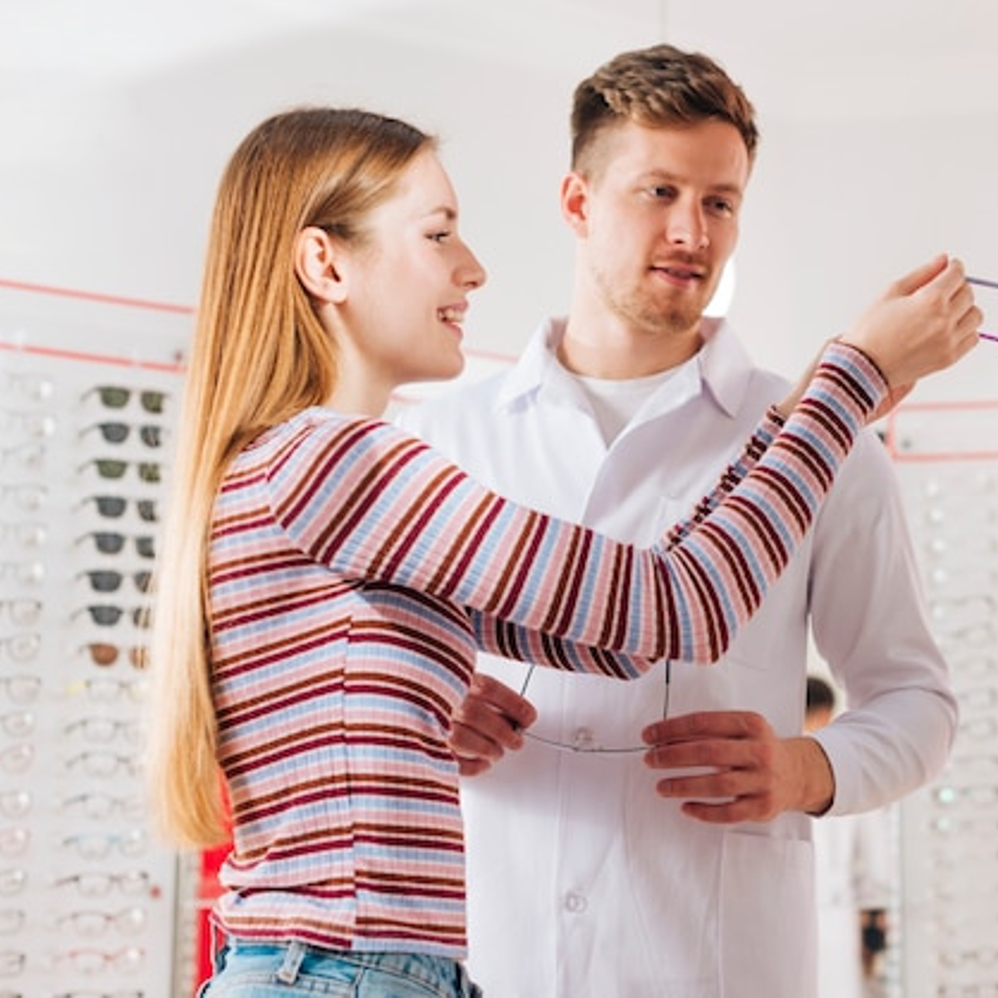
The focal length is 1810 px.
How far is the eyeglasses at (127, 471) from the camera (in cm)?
347.8
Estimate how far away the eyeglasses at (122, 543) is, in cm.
344.3
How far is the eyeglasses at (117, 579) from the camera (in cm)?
342.2
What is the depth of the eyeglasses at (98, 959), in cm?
332.2
